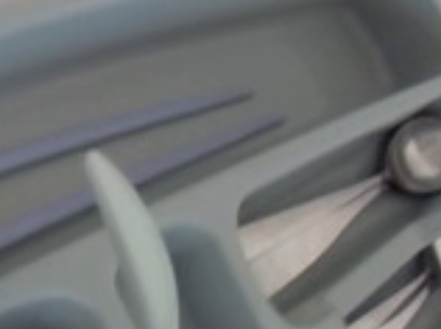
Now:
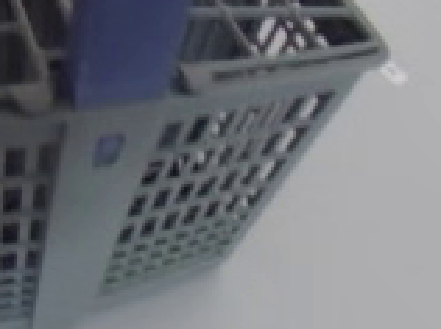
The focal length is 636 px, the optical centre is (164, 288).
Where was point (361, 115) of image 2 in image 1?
out of view
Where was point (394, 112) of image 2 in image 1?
out of view
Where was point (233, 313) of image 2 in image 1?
out of view
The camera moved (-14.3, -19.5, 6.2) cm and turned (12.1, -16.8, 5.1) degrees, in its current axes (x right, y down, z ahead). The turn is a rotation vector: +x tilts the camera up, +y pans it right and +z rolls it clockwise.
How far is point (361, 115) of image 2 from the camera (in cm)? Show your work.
Same point in image 1: out of view, so can't triangulate
Depth by eye ≈ 30.6 cm
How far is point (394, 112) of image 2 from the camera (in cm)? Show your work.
Same point in image 1: out of view, so can't triangulate
Depth by eye ≈ 31.4 cm
